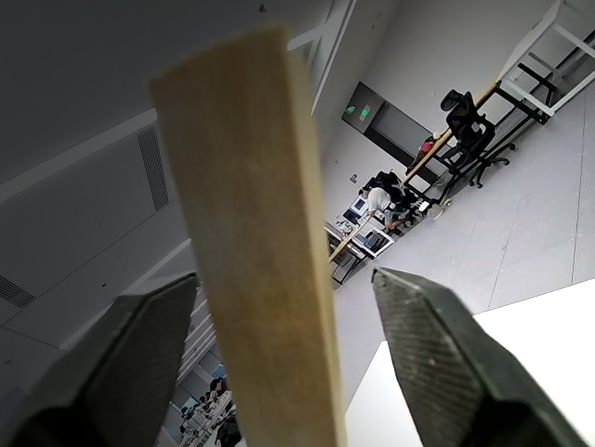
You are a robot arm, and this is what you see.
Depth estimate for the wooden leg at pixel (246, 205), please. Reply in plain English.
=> The wooden leg at pixel (246, 205) has a depth from the camera of 7.2 cm.
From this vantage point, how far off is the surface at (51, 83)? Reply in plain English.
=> Measured from the camera, the surface at (51, 83) is 147.8 cm away.
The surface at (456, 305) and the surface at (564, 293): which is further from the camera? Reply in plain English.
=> Of the surface at (456, 305) and the surface at (564, 293), the one farther from the camera is the surface at (564, 293).
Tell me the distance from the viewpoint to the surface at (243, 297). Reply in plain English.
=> The distance between the camera and the surface at (243, 297) comes out to 7.9 cm.
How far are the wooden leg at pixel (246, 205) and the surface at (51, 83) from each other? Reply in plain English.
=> distance from the wooden leg at pixel (246, 205) to the surface at (51, 83) is roughly 208.0 cm
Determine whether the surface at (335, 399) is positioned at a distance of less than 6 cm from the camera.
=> No.
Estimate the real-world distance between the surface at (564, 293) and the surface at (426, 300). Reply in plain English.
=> The distance separating the surface at (564, 293) and the surface at (426, 300) is roughly 50.4 cm.
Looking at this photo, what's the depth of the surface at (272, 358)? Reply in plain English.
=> Along the camera's viewing axis, the surface at (272, 358) is 8.4 cm out.
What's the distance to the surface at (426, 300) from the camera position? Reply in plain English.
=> The distance between the camera and the surface at (426, 300) comes out to 7.0 cm.
